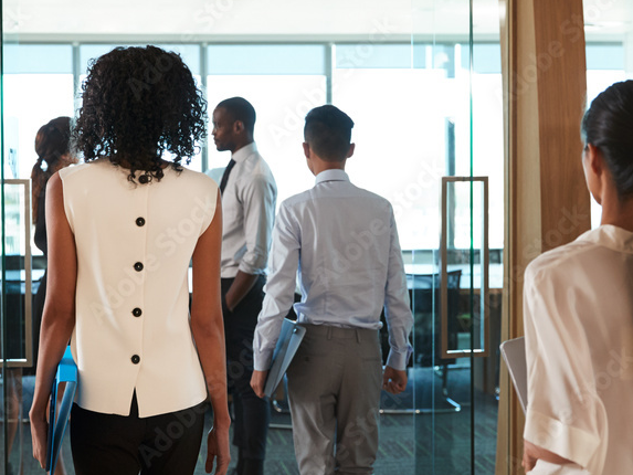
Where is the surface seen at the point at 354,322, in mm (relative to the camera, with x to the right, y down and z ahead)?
(125, 285, 3076)

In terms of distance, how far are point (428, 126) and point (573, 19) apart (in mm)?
619

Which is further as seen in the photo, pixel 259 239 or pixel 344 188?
pixel 259 239

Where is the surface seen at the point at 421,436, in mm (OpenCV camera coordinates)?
(396, 756, 3472)

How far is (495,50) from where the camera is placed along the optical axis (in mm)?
3217

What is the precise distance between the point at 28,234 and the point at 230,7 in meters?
5.72

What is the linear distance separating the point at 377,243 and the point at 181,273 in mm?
1204

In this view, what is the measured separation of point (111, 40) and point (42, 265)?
607 cm

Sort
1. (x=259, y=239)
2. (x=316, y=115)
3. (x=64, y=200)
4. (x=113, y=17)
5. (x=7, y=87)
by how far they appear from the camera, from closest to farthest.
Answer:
(x=64, y=200) < (x=7, y=87) < (x=316, y=115) < (x=259, y=239) < (x=113, y=17)

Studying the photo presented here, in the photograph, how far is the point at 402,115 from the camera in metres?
9.21

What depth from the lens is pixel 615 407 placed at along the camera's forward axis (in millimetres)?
1477

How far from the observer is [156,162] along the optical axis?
6.62 ft

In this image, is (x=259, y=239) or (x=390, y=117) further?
(x=390, y=117)

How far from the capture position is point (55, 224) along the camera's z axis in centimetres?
197

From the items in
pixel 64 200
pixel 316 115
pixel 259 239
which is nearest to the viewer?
pixel 64 200

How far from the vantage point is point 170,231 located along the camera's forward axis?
2.00m

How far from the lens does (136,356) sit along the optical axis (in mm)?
1983

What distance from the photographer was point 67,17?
819 cm

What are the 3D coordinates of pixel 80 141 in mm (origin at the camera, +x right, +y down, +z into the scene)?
(-541, -219, 2058)

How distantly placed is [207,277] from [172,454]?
410mm

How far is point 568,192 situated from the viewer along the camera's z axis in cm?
326

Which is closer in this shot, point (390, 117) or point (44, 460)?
point (44, 460)

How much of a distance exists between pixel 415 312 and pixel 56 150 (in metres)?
2.43
